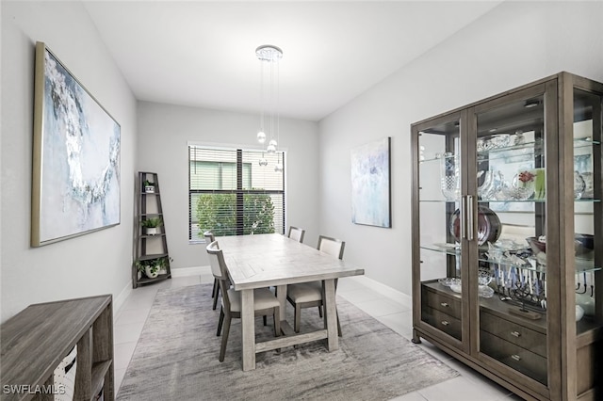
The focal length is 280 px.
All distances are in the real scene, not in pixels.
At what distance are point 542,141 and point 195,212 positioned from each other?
15.4 ft

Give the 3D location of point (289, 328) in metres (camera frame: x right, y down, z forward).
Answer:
(-0.10, 1.14, 2.44)

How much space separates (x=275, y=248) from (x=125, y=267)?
2166 millimetres

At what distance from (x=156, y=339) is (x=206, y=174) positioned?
121 inches

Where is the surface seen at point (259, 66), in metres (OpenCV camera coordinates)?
(-0.50, -1.60, 3.28)

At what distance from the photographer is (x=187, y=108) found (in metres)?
4.76

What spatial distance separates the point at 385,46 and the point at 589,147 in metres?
1.97

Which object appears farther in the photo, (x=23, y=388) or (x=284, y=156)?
(x=284, y=156)

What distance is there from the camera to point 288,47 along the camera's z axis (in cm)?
287

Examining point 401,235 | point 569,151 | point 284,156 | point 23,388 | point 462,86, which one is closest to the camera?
point 23,388

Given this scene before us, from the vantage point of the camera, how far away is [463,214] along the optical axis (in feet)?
6.73

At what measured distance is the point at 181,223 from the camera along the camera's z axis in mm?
4738

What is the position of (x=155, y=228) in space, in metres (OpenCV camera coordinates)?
(-2.31, 0.44, 4.39)

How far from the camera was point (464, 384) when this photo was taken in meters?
1.89

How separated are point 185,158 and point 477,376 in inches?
186

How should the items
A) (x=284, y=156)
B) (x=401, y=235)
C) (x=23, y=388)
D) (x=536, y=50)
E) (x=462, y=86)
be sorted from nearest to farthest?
(x=23, y=388)
(x=536, y=50)
(x=462, y=86)
(x=401, y=235)
(x=284, y=156)

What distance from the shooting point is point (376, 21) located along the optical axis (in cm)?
246

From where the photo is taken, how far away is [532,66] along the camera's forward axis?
2.08 metres

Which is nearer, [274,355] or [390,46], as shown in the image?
[274,355]

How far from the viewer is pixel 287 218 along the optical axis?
18.0ft

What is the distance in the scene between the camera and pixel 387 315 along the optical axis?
3.04 m

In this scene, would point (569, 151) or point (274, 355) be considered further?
point (274, 355)

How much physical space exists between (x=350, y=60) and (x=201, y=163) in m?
3.11
